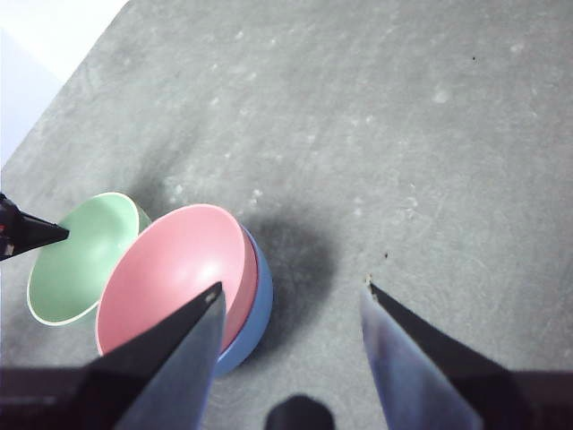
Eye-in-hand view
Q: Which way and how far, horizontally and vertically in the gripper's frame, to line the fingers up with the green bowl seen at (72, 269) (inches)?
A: Left: 10.0 in / down: 6.2 in.
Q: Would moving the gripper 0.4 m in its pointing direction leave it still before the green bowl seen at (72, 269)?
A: No.
